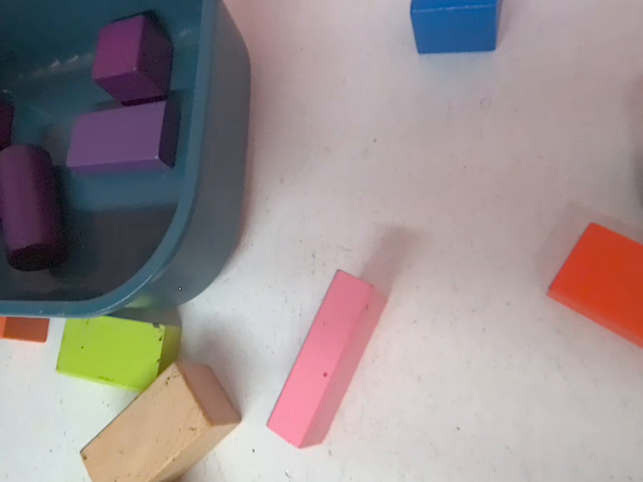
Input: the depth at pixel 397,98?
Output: 23.7 centimeters
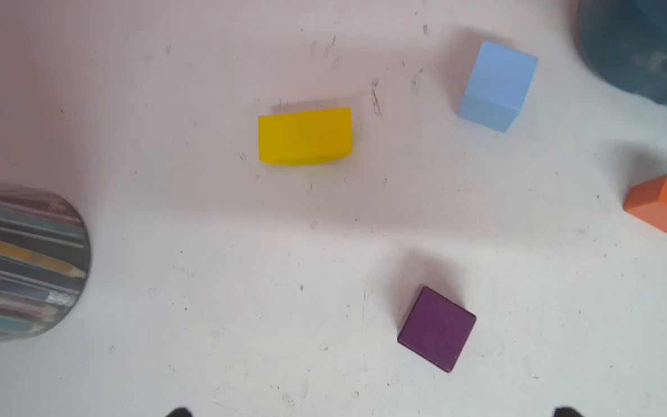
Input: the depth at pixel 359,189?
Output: 22.0 centimeters
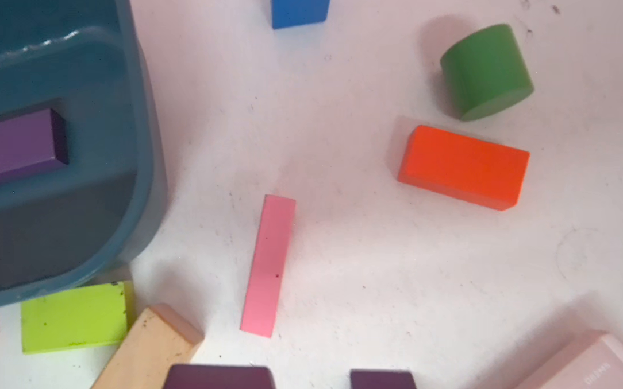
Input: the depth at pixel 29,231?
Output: 19.6 centimeters
